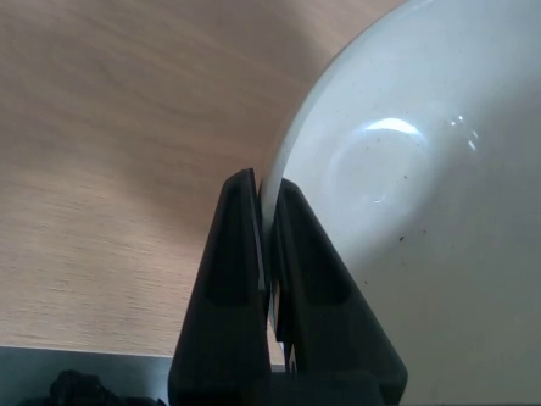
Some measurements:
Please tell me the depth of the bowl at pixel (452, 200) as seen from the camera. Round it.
Around 7 inches.
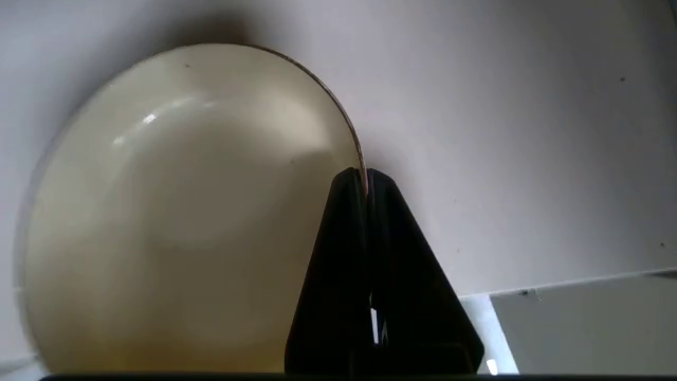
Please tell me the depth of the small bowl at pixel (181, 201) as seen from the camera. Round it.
Around 7 inches.
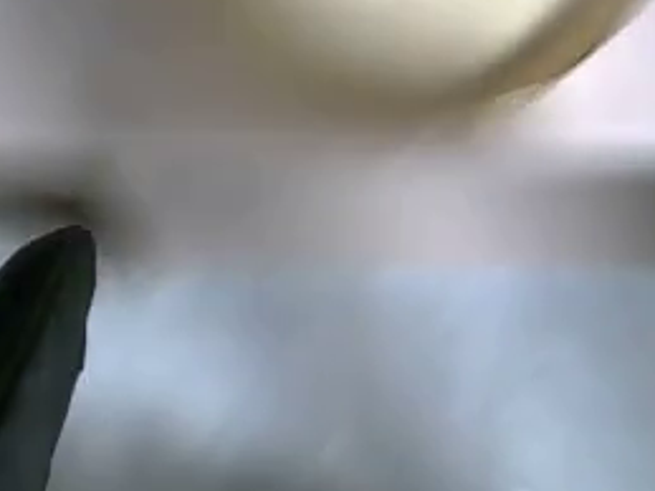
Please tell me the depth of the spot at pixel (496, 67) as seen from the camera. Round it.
Around 10 inches.
